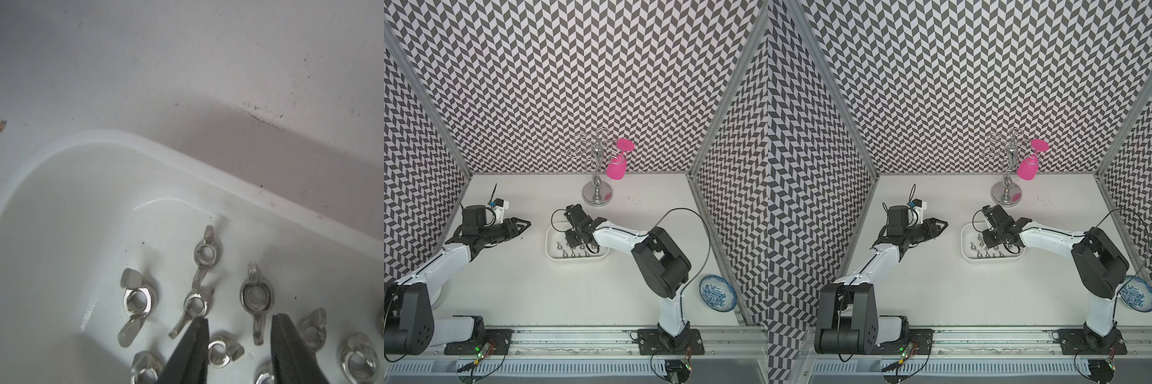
[request] Operator check: the storage box near (x=103, y=138) left or right of TCP?
[reply] The answer is left.
[request] fingertips to the storage box near (x=103, y=138), forward component along the gripper's pointing direction only?
[reply] The storage box near (x=103, y=138) is 2.4 cm ahead.
[request] Looking through the gripper camera, what's the vertical distance between the gripper's aim line and the storage box near (x=103, y=138)?
[reply] 6.9 cm up.
